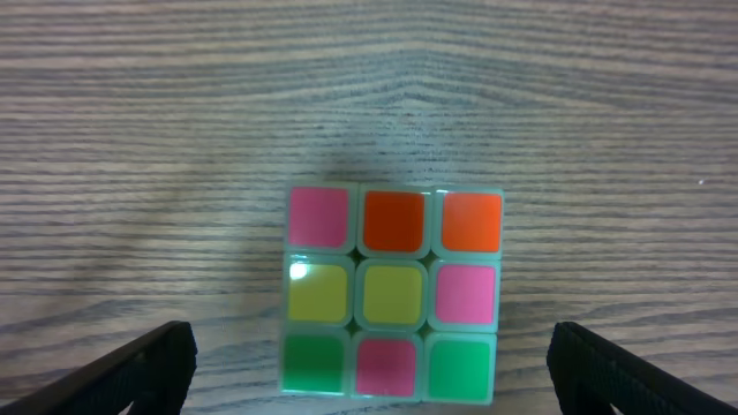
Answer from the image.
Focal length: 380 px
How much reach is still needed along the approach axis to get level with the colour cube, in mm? 6 mm
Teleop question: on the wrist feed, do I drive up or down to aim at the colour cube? Up
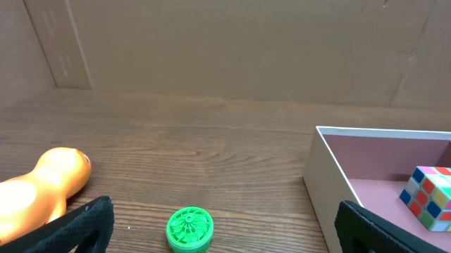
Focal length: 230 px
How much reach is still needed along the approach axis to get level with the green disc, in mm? 99 mm
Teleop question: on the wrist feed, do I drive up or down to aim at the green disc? Down
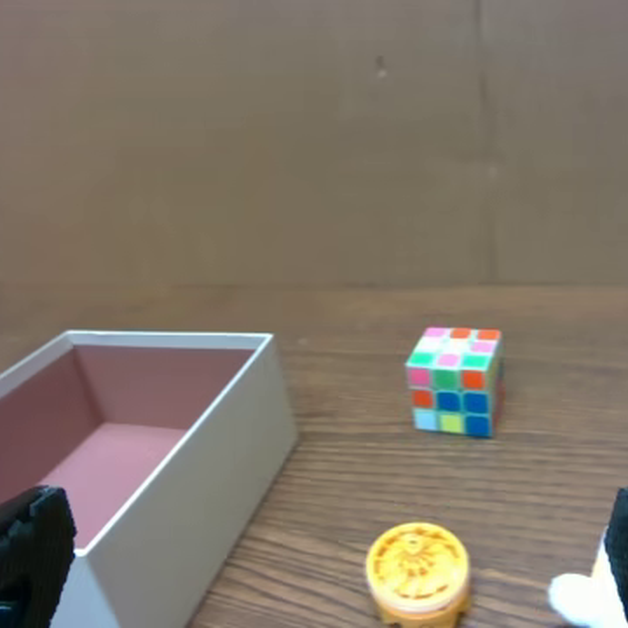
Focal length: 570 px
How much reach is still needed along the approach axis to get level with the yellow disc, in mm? 134 mm
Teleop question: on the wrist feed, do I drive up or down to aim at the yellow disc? Down
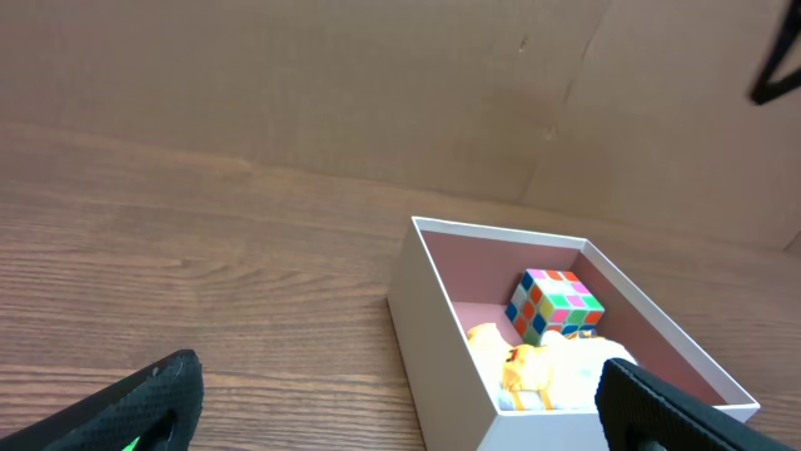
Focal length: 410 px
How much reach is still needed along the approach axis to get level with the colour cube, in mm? 219 mm
